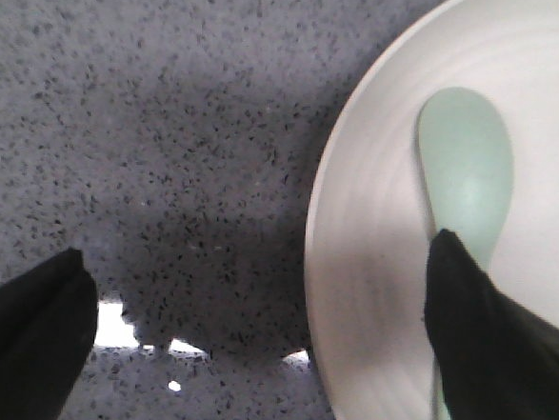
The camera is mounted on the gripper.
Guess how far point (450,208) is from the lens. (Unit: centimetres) Roughly 17.3 centimeters.
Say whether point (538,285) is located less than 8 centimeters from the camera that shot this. no
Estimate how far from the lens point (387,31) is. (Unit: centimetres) 19.2 centimeters from the camera.
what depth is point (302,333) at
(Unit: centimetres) Around 18.0 centimeters.
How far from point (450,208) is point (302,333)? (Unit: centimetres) Roughly 7.2 centimeters.
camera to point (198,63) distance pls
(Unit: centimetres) Depth: 18.6 centimeters.
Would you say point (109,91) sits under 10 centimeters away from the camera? no
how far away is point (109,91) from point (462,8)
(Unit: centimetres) Straight line: 13.6 centimeters.
